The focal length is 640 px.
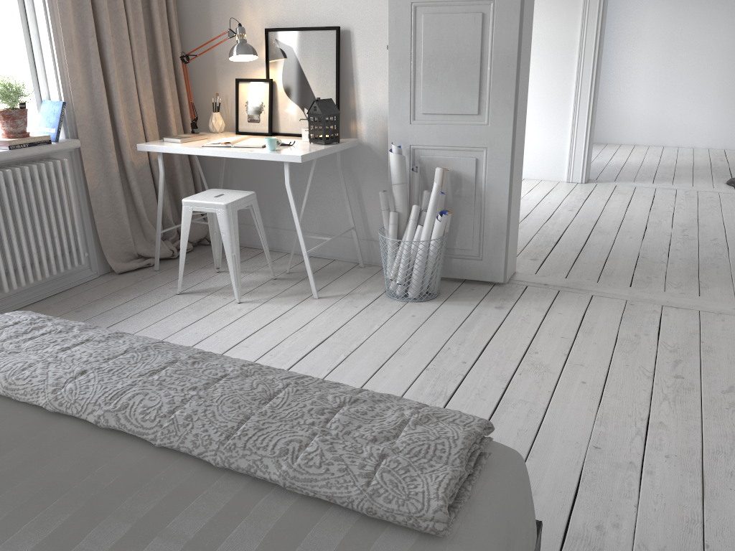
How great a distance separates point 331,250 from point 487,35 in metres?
1.60

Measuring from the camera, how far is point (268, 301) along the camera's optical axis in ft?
11.2

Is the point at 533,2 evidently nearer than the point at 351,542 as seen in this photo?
No

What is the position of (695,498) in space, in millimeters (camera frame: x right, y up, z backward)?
(978, -670, -1896)

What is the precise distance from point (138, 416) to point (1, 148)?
2.54 metres

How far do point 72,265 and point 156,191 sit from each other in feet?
2.36

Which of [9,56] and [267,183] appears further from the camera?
[267,183]

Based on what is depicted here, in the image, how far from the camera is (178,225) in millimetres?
3948

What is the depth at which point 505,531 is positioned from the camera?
3.58ft

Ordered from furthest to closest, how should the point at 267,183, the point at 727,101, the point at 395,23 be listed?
the point at 727,101, the point at 267,183, the point at 395,23

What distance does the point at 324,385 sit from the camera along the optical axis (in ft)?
4.62

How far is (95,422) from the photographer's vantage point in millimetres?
1282

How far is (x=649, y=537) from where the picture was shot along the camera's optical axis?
175 centimetres

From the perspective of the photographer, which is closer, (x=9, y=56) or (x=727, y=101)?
(x=9, y=56)

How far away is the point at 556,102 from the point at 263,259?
11.5 feet

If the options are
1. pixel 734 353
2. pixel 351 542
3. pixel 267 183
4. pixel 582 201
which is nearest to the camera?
pixel 351 542

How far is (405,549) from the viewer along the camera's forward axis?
1004 mm

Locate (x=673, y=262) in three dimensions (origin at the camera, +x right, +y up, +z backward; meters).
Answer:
(1.88, 0.06, -3.91)

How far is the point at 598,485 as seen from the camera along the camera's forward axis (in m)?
1.96

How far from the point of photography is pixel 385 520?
1.06 metres

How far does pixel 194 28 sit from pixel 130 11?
1.48 ft

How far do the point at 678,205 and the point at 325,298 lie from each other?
11.3 feet

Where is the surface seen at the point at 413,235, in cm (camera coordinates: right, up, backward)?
(24, 20, -339)
